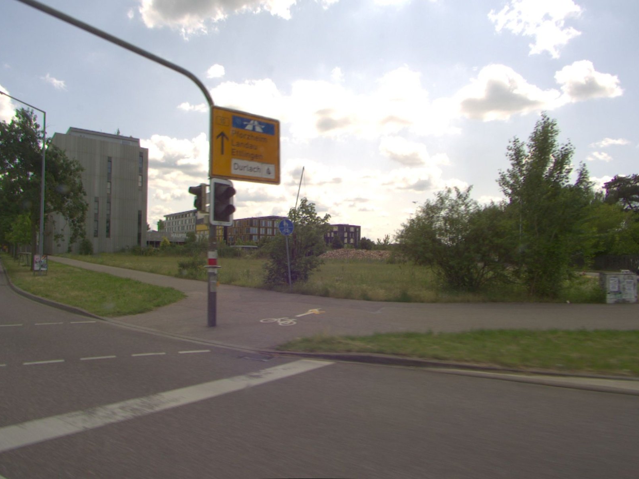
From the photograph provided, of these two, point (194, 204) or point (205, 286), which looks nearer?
point (194, 204)

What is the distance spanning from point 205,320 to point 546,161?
12637 mm

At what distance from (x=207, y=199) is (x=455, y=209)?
8.94 meters

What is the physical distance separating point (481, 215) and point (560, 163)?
343cm

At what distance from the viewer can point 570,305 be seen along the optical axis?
1307cm

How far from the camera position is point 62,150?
26.6m

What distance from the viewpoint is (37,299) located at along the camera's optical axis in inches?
501

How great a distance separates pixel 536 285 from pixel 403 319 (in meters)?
7.22

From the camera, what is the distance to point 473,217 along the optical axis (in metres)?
14.2

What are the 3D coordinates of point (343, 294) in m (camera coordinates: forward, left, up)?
(13.42, -0.81, -1.82)

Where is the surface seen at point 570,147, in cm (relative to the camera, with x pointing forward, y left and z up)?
(1422, -884, 312)

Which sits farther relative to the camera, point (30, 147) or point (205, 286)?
point (30, 147)

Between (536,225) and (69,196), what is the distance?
1156 inches

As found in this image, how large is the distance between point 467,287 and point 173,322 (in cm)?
1055

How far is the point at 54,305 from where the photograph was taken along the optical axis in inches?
444

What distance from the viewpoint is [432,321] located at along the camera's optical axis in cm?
984

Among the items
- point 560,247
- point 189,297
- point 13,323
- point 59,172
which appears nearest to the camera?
point 13,323

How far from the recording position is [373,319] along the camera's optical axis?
389 inches

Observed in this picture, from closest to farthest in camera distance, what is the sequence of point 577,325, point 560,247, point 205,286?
point 577,325
point 560,247
point 205,286

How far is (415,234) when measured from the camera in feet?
45.7

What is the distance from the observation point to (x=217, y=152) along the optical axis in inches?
333

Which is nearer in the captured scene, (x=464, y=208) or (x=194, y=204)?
(x=194, y=204)

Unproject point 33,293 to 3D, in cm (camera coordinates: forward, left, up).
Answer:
(1321, 991, -180)
